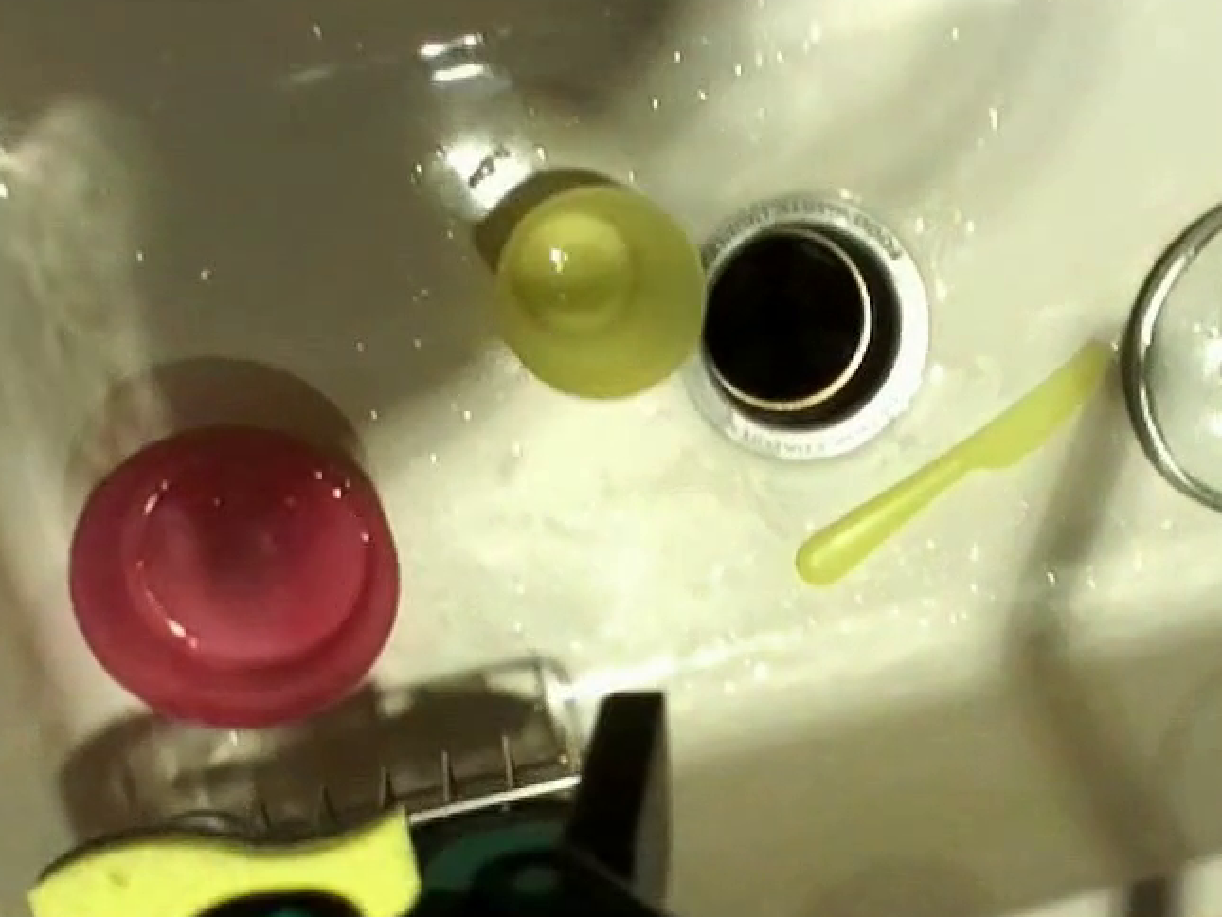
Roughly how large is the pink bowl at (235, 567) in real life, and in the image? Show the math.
Real size: about 12.0 cm
Edge pixels: (233, 427), (233, 726)
Apparent size = 726 - 427 = 299 px
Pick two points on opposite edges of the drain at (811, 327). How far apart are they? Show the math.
Real size: about 11.1 cm
Edge pixels: (794, 457), (828, 200)
Apparent size = sqrt((828 - 794)^2 + (457 - 200)^2) = 259 px
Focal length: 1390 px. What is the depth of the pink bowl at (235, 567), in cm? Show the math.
Depth = focal length * real size / apparent size = 1390 * 12.0 / 299 = 55.8 cm
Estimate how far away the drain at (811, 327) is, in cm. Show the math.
Depth = focal length * real size / apparent size = 1390 * 11.1 / 259 = 59.6 cm
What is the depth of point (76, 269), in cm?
53.7
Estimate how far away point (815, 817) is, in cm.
56.8
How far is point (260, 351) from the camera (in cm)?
56.0
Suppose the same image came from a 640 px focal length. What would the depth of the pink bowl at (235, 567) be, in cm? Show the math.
Depth = focal length * real size / apparent size = 640 * 12.0 / 299 = 25.7 cm
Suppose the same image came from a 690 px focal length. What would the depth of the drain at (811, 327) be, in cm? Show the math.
Depth = focal length * real size / apparent size = 690 * 11.1 / 259 = 29.6 cm
